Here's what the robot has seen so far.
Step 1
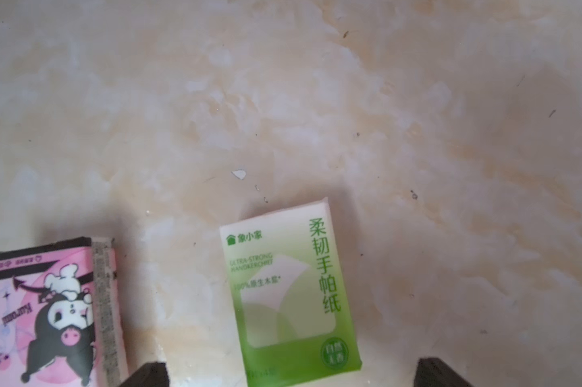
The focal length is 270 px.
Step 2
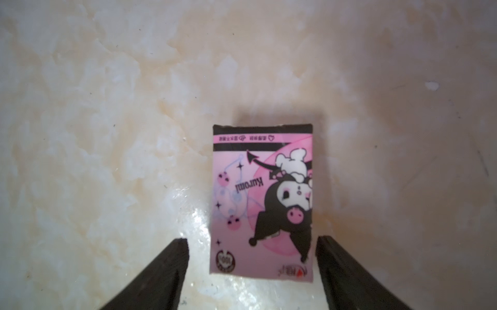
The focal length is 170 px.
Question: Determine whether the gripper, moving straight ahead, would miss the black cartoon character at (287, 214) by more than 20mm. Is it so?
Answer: yes

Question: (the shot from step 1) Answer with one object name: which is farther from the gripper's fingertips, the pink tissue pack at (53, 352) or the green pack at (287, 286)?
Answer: the pink tissue pack

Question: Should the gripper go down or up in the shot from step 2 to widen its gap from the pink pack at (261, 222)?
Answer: down

